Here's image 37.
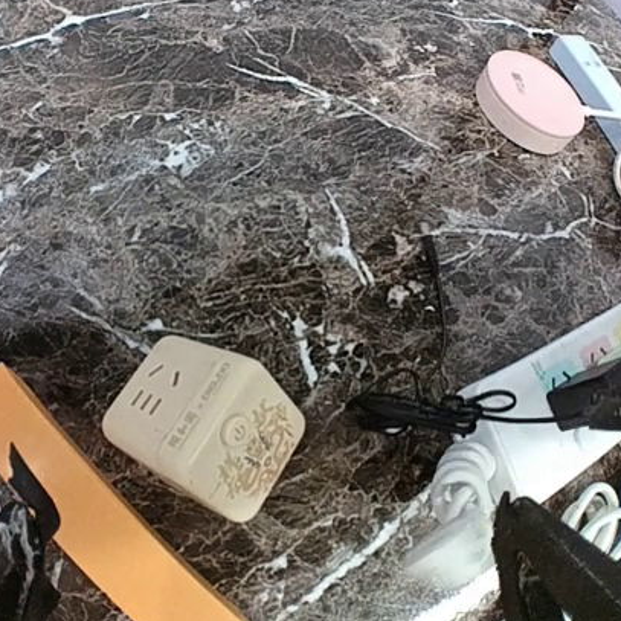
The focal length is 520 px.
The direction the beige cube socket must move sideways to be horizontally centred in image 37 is right.
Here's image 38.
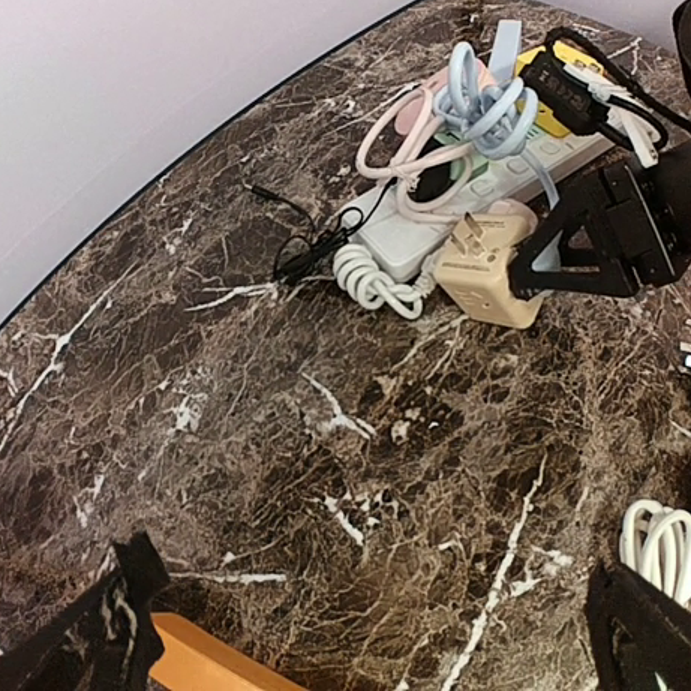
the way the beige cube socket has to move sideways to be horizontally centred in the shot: left.
